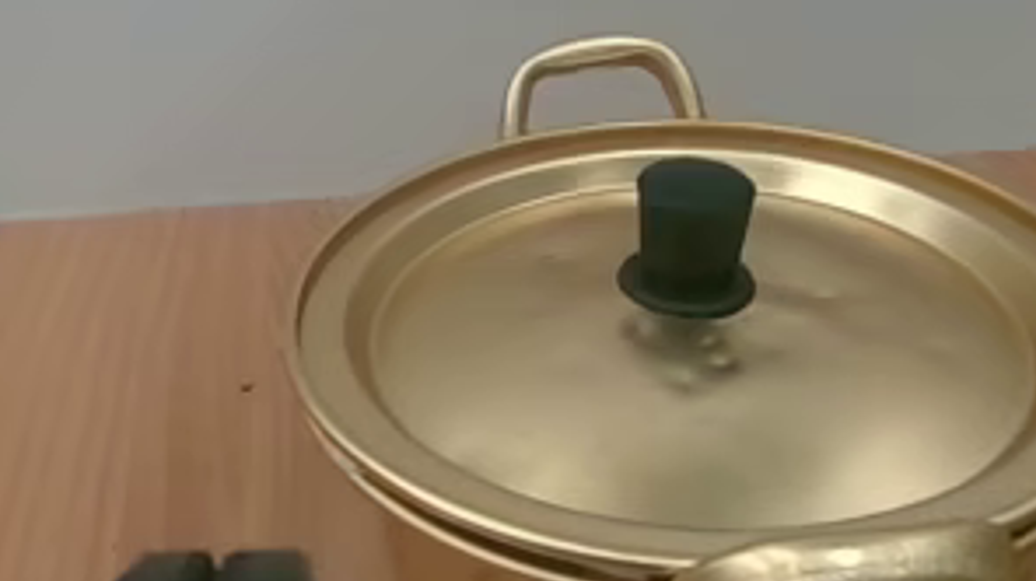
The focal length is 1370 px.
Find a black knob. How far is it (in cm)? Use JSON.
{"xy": [691, 274], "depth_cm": 27.7}
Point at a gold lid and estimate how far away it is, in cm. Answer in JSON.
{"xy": [932, 362], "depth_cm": 26.8}
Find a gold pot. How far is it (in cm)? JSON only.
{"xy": [722, 414], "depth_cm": 25.4}
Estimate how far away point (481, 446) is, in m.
0.256
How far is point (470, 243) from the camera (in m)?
0.327
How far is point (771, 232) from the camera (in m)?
0.311
